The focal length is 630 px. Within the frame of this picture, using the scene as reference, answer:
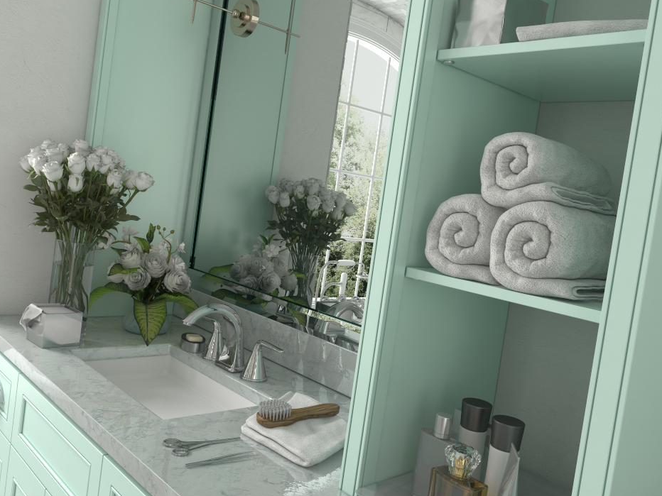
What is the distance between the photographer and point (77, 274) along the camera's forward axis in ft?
6.75

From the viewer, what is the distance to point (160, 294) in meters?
2.25

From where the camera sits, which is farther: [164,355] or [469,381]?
[164,355]

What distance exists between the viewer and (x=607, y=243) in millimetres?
1088

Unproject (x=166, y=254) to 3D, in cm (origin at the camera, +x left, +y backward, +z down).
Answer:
(61, -232, 2)

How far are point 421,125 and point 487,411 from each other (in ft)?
1.83

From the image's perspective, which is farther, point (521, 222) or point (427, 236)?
point (427, 236)

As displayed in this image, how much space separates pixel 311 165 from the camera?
202 centimetres

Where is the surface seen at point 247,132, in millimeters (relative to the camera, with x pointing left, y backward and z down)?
(306, -2289, -424)

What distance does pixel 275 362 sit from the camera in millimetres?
2085

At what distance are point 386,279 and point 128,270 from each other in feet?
3.96

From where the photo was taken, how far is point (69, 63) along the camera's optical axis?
2206mm

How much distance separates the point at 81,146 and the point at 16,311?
2.16 ft

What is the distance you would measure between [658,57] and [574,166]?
279mm

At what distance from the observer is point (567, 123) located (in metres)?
1.40

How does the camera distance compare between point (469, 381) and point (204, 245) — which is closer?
point (469, 381)

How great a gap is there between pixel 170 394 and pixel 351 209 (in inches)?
31.8

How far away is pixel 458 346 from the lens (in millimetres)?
1375

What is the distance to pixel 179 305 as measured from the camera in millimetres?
2548

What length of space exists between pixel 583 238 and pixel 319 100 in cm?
117

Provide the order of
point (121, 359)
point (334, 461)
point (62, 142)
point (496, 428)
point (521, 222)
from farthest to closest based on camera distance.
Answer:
point (62, 142) → point (121, 359) → point (334, 461) → point (496, 428) → point (521, 222)

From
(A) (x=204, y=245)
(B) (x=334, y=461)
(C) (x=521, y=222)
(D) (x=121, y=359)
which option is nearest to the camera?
(C) (x=521, y=222)

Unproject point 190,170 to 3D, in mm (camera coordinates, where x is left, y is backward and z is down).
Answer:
(573, -2536, -314)
